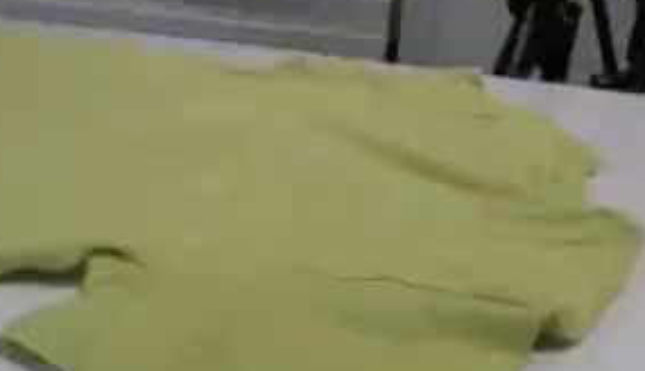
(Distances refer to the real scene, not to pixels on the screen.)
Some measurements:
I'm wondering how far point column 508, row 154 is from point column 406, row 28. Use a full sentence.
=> The distance separating point column 406, row 28 and point column 508, row 154 is roughly 1.111 m.
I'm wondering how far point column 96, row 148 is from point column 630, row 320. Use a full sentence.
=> The distance separating point column 630, row 320 and point column 96, row 148 is roughly 0.310 m.
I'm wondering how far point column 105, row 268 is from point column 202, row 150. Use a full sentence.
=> The distance separating point column 202, row 150 and point column 105, row 268 is roughly 0.154 m.
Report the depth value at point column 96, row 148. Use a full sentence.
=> The camera sees point column 96, row 148 at a depth of 0.455 m.
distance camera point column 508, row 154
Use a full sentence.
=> Point column 508, row 154 is at a depth of 0.484 m.
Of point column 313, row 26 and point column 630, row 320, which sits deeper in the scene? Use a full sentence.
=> Of the two, point column 313, row 26 and point column 630, row 320, the farther is point column 313, row 26.
